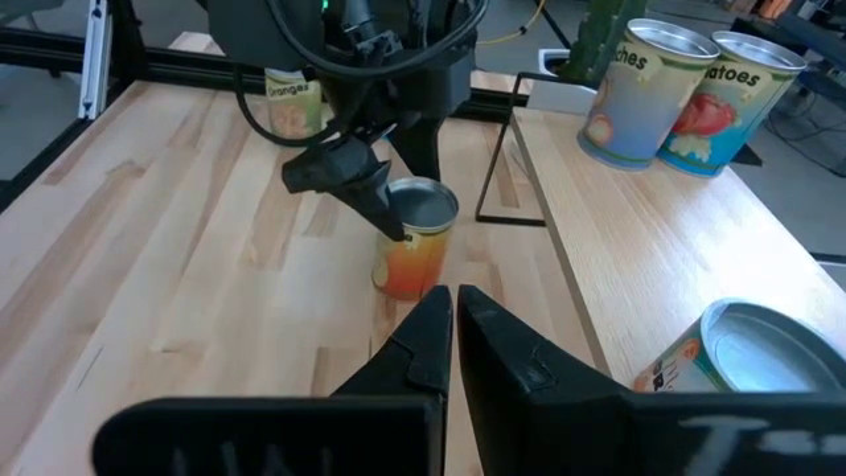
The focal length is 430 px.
Question: Please work out how wide the cylindrical can near 665,54 is. Measure in cm. Leave out the unit.
Answer: 6.2

Question: At what distance from the camera does the cylindrical can near 665,54 appear in cm? Leave out the unit.
Answer: 30.0

